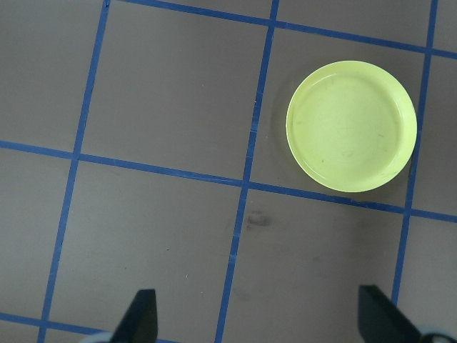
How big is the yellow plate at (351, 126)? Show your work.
Actual span ≈ 18.4 cm
Edge pixels: (305, 79), (397, 172)
Span in the image = √((397 - 305)² + (172 - 79)²) = 131 px
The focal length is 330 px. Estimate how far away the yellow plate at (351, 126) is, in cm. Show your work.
Distance = focal length · actual span / span in the image = 330 · 18.4 / 131 = 46.4 cm
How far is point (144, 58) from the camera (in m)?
0.48
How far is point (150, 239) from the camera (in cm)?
46.6
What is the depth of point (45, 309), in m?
0.46
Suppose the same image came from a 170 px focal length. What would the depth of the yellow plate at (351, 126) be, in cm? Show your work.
Distance = focal length · actual span / span in the image = 170 · 18.4 / 131 = 23.9 cm
